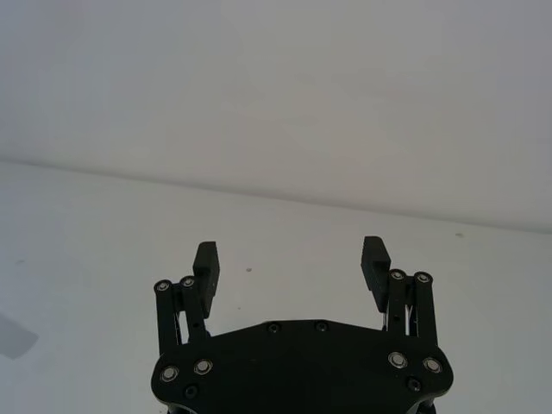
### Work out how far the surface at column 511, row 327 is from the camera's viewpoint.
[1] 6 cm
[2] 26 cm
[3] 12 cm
2

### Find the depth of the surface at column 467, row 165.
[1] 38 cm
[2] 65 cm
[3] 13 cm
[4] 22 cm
1

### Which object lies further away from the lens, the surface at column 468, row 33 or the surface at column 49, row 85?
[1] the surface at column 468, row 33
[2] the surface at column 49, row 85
2

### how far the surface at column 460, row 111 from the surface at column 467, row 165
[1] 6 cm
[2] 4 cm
1

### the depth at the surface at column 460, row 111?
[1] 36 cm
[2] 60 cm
1

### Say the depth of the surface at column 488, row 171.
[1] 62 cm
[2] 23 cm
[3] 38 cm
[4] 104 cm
3

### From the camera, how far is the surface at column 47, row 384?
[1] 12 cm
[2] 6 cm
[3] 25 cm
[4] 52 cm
3

